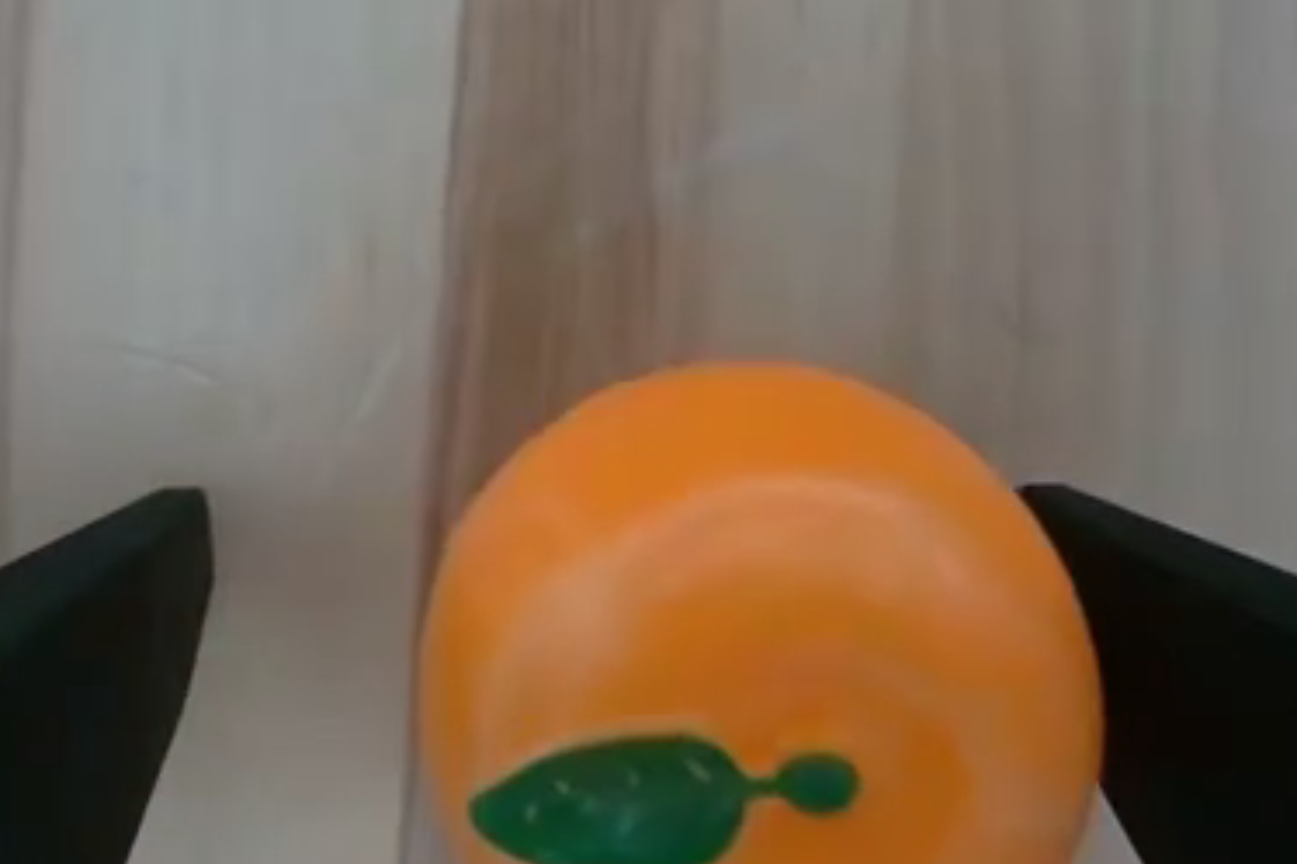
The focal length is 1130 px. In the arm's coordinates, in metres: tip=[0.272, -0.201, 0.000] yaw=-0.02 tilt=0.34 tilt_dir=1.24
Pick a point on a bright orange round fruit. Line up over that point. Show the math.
Bright orange round fruit: pixel (750, 654)
Where the gripper would land: (622, 547)
Error right in the picture ≈ 0.004 m
Error up in the picture ≈ -0.001 m
Picture right, in the arm's axes = (cos(yaw), sin(yaw)) = (cos(-0.02), sin(-0.02)) = (1.000, -0.020)
Picture up, in the arm's axes = (-sin(yaw), cos(yaw)) = (0.020, 1.000)
Move = error right · picture right + error up · picture up = 0.004 · (1.000, -0.020) + (-0.001) · (0.020, 1.000) = (0.004, -0.001) m
New position = tip + move = (0.272, -0.201) + (0.004, -0.001) = (0.276, -0.202) m
Length of the move = √(0.004² + (-0.001)²) = 0.004 m
Lined up before moving (within 0.02 m)? 0.004 < 0.02, so yes
